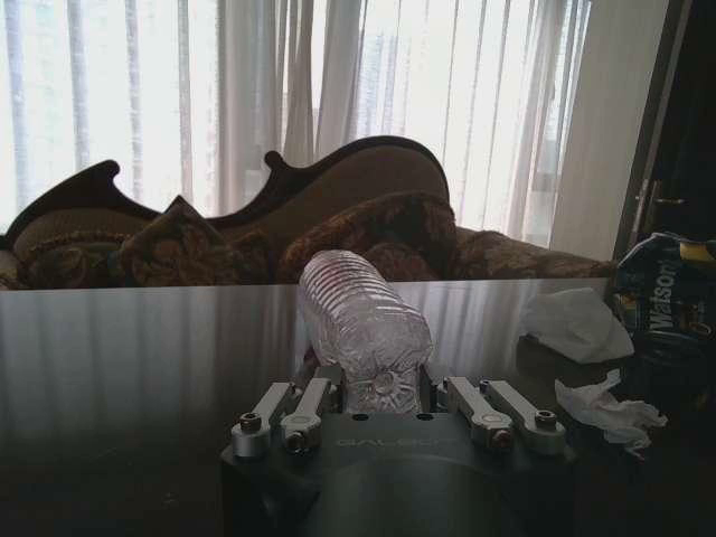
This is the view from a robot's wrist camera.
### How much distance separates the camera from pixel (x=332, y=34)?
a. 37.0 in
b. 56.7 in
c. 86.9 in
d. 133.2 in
c. 86.9 in

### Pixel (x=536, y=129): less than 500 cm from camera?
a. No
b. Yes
b. Yes

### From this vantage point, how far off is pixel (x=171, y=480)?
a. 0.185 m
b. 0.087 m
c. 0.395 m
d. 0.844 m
a. 0.185 m

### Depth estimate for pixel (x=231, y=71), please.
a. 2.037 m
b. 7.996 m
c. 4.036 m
a. 2.037 m

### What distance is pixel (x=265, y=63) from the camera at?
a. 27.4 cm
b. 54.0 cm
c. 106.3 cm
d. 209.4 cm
d. 209.4 cm

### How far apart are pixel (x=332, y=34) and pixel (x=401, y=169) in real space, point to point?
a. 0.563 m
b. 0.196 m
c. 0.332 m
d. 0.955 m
d. 0.955 m

